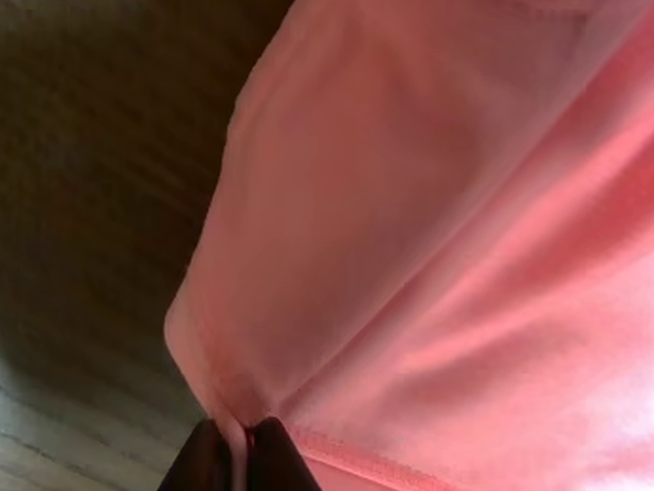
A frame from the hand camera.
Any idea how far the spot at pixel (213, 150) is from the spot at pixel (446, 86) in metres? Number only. 0.039
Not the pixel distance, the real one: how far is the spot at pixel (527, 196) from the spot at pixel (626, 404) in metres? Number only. 0.059
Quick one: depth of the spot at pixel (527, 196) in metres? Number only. 0.115
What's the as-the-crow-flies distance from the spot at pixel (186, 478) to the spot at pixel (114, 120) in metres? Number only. 0.053
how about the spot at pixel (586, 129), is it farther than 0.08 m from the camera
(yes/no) yes
